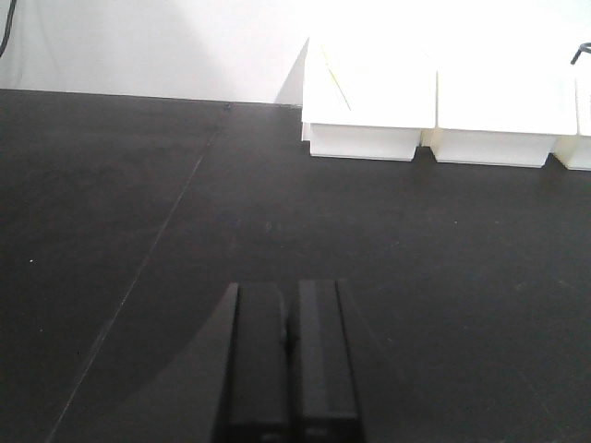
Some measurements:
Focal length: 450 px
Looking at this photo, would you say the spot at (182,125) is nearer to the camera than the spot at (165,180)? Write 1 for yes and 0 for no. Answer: 0
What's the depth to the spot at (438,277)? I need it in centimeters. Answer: Approx. 38 cm.
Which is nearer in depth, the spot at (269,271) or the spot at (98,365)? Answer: The spot at (98,365).
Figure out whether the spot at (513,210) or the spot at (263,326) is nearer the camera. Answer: The spot at (263,326).
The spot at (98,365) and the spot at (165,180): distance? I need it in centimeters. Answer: Approx. 25 cm.
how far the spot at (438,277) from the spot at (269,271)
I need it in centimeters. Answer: Approx. 14 cm.
